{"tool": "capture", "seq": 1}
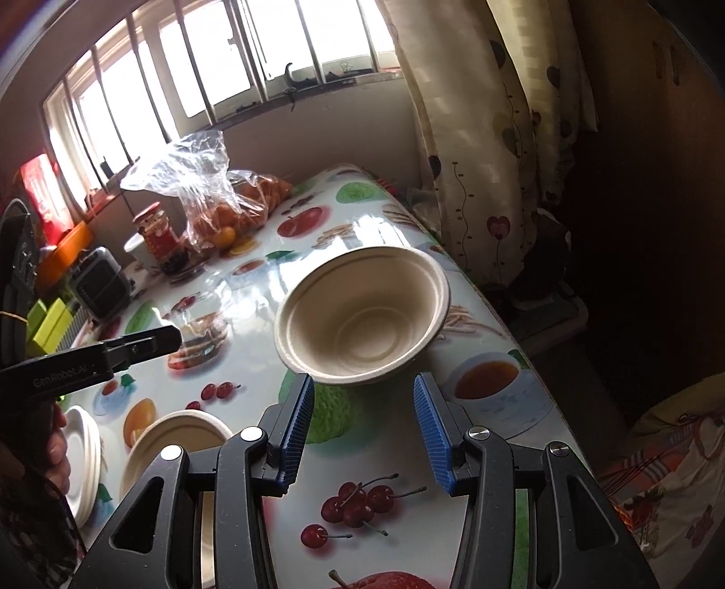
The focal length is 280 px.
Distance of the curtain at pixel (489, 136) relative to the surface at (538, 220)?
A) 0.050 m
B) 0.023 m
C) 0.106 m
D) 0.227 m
D
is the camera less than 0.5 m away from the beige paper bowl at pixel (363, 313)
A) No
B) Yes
B
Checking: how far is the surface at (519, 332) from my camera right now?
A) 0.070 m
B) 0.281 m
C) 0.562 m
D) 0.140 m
C
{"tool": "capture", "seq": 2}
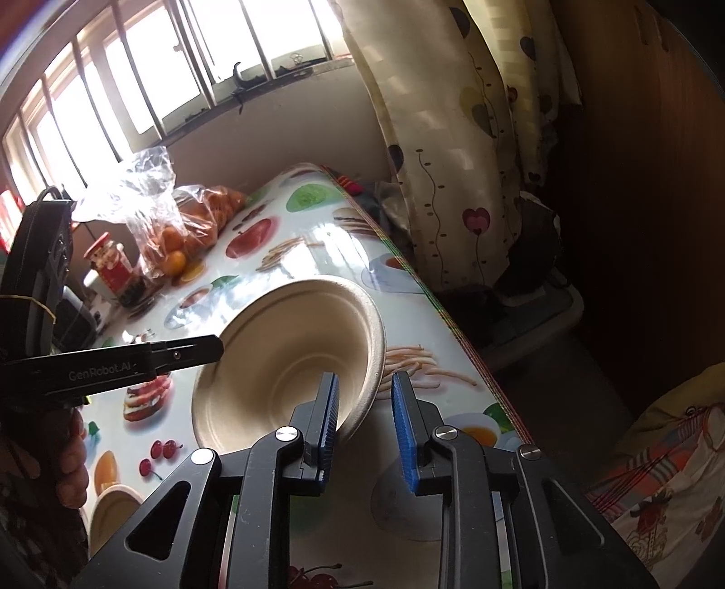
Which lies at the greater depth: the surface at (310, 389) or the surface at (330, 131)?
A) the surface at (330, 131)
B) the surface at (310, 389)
A
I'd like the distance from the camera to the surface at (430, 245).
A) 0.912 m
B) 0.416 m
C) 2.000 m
B
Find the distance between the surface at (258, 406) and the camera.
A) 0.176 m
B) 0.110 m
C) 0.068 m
A
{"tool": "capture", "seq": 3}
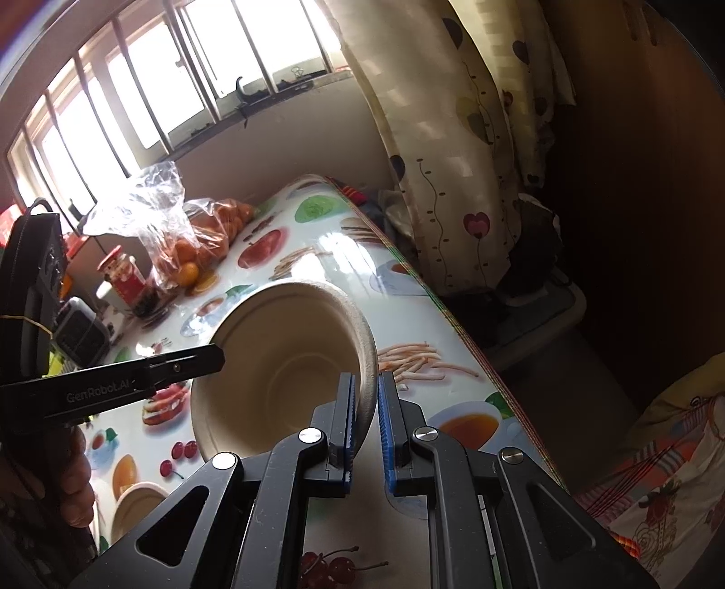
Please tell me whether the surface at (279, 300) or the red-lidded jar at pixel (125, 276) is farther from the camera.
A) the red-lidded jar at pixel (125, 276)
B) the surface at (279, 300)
A
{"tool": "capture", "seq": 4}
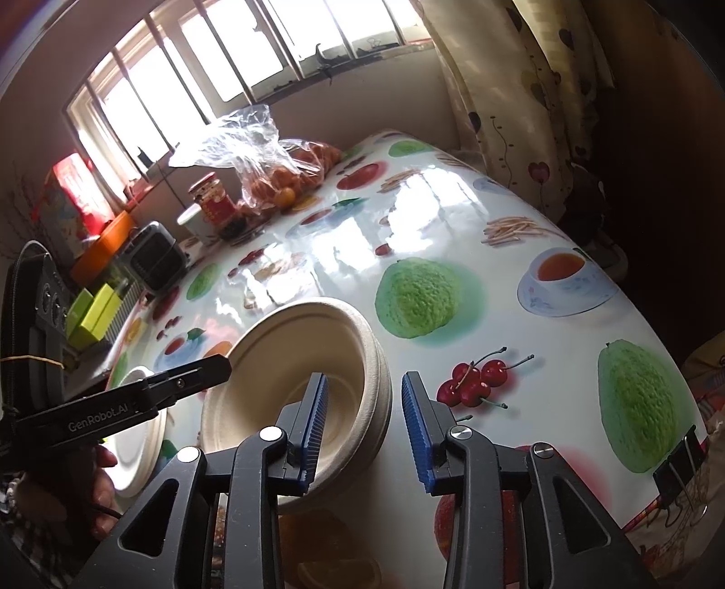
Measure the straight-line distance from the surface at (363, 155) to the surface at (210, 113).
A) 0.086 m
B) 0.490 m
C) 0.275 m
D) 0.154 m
B
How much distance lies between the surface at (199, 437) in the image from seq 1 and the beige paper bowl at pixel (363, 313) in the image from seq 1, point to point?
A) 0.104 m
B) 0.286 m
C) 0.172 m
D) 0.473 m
C
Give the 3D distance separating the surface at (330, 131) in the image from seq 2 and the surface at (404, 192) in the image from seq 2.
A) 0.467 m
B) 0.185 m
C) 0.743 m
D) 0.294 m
D
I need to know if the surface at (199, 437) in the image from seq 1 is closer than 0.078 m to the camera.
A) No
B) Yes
A
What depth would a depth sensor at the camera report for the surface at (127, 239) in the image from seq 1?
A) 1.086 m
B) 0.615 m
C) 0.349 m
B
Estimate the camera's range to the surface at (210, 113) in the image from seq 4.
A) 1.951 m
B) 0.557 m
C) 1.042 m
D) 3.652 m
B
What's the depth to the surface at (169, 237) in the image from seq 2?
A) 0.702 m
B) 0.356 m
B
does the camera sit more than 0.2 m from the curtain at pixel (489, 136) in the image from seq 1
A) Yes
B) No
A
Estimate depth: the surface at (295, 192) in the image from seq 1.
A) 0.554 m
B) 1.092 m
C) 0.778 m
A
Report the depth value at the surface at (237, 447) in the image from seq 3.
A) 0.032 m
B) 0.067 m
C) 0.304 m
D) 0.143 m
D
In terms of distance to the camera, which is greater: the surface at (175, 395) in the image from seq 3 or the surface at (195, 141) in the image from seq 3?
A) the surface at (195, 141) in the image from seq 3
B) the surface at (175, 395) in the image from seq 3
A
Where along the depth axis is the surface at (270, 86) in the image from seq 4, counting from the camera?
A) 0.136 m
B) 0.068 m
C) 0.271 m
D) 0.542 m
D
